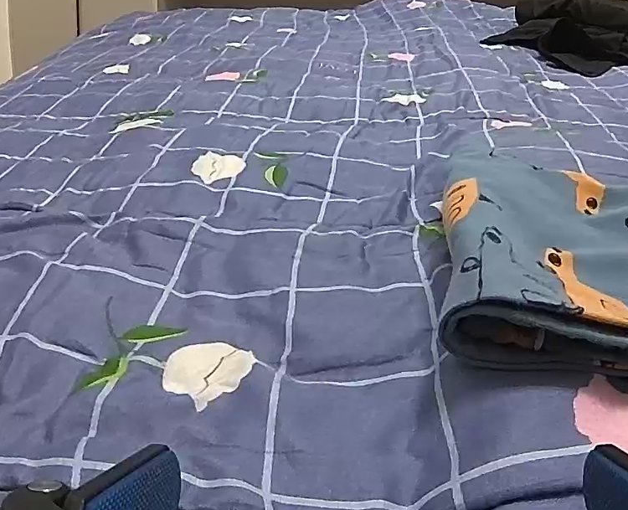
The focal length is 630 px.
Q1. Depth-wise, which is further back, the surface at (557, 100) or the surface at (12, 413)?
[A] the surface at (12, 413)
[B] the surface at (557, 100)
A1. [B] the surface at (557, 100)

Q2. Can you see whether the surface at (453, 144) or the surface at (82, 463) is farther from the camera?
[A] the surface at (453, 144)
[B] the surface at (82, 463)
A2. [A] the surface at (453, 144)

Q3. Where along the depth axis is the surface at (292, 285), counting from the camera?
[A] 33 cm
[B] 19 cm
A3. [A] 33 cm

Q4. I want to know how far the surface at (511, 315) is from the camera.
[A] 31 cm
[B] 22 cm
A4. [B] 22 cm

Q5. What's the depth of the surface at (469, 297) in this frame?
[A] 40 cm
[B] 22 cm
A5. [B] 22 cm

Q6. how far between the surface at (453, 144) and the surface at (511, 315)
[A] 33 cm
[B] 63 cm
A6. [A] 33 cm

Q7. Compute the norm of the vector from the surface at (82, 463) to the surface at (557, 100).
[A] 65 cm
[B] 14 cm
[C] 30 cm
A7. [A] 65 cm

